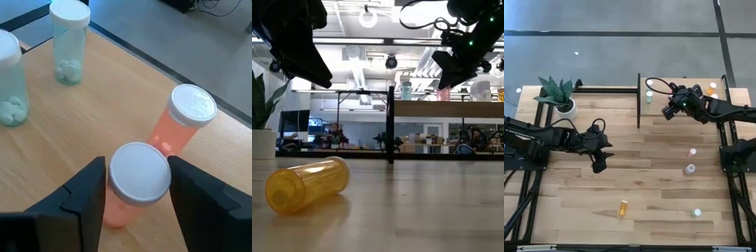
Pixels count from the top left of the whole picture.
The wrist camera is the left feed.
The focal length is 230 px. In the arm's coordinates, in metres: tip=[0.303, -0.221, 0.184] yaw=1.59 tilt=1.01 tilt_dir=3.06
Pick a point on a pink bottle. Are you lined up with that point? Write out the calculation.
Pink bottle: at (134, 178)
Where the gripper would land, going straight down: (140, 164)
Error right in the picture ≈ -0.005 m
Error up in the picture ≈ -0.012 m
Picture right, in the arm's axes = (cos(yaw), sin(yaw)) = (cos(1.59), sin(1.59)) = (-0.019, 1.000)
Picture up, in the arm's axes = (-sin(yaw), cos(yaw)) = (-1.000, -0.019)
Move = error right × picture right + error up × picture up = -0.005 × (-0.019, 1.000) + (-0.012) × (-1.000, -0.019) = (0.012, -0.005) m
Goal = tip + move = (0.303, -0.221) + (0.012, -0.005) = (0.315, -0.226) m
Length of the move = √(0.012² + (-0.005)²) = 0.013 m
Lined up (within 0.02 m)? 0.013 < 0.02, so yes
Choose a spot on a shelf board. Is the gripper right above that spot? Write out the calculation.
Shelf board: at (51, 161)
Where the gripper would land, going straight down: (140, 164)
Error right in the picture ≈ -0.049 m
Error up in the picture ≈ 0.022 m
Picture right, in the arm's axes = (cos(yaw), sin(yaw)) = (cos(1.59), sin(1.59)) = (-0.019, 1.000)
Picture up, in the arm's axes = (-sin(yaw), cos(yaw)) = (-1.000, -0.019)
Move = error right × picture right + error up × picture up = -0.049 × (-0.019, 1.000) + 0.022 × (-1.000, -0.019) = (-0.021, -0.049) m
Goal = tip + move = (0.303, -0.221) + (-0.021, -0.049) = (0.282, -0.270) m
Length of the move = √((-0.021)² + (-0.049)²) = 0.053 m
Lined up (within 0.02 m)? 0.053 ≥ 0.02, so no
